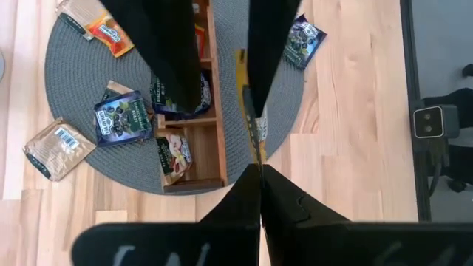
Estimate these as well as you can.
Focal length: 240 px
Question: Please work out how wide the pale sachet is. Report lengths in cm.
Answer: Approximately 7.4 cm.

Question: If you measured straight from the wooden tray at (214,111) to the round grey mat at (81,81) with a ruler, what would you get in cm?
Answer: Approximately 19.4 cm.

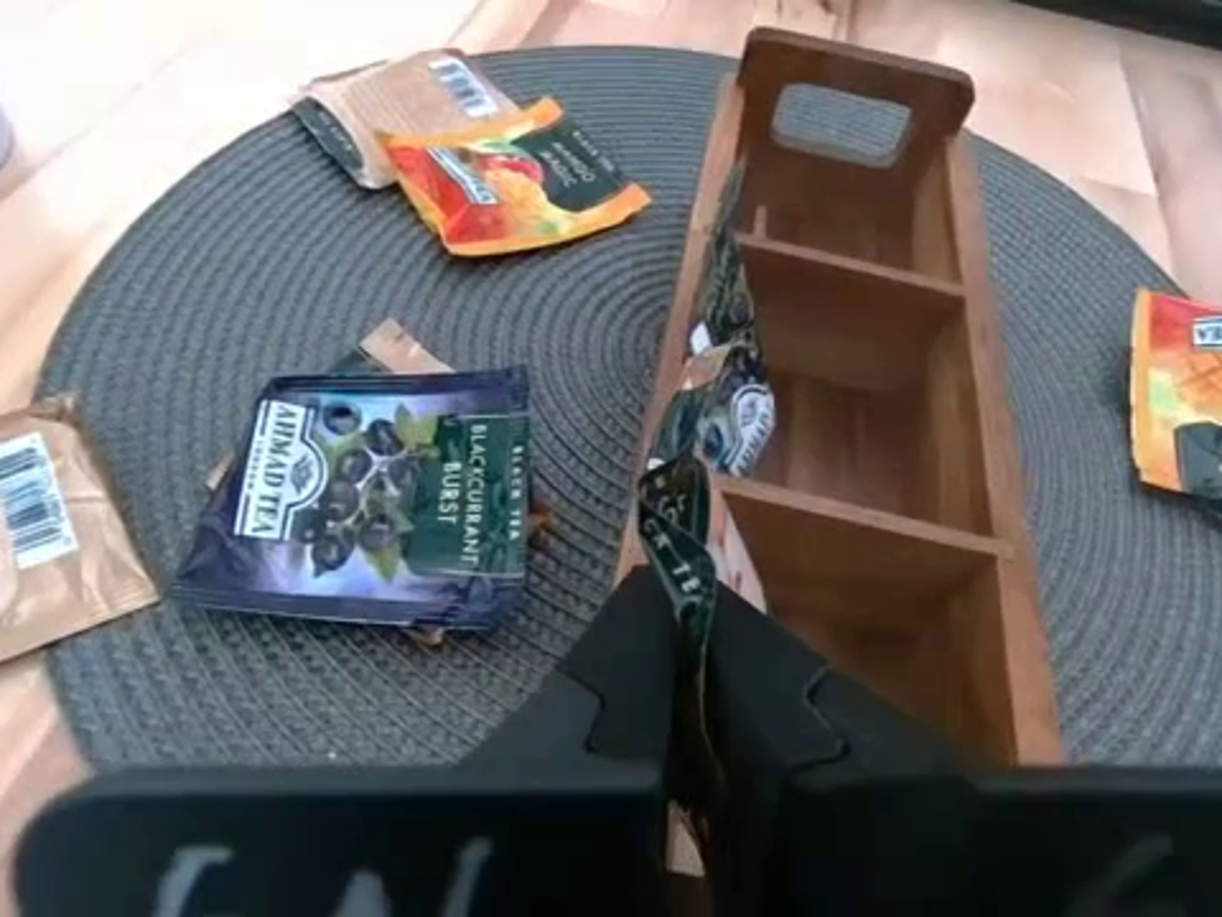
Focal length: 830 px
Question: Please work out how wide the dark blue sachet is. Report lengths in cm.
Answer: Approximately 7.2 cm.

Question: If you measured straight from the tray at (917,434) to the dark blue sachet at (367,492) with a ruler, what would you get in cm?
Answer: Approximately 14.0 cm.

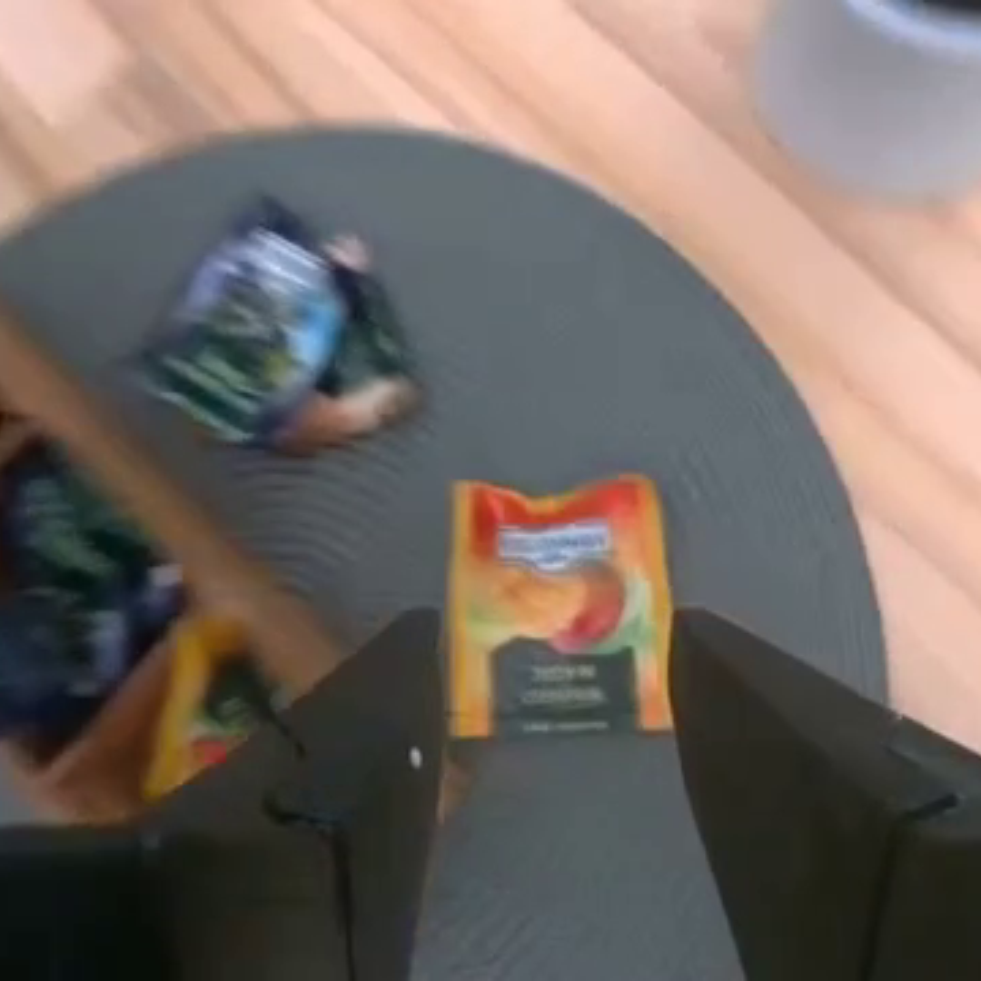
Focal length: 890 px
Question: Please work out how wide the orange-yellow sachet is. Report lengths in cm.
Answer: Approximately 6.6 cm.

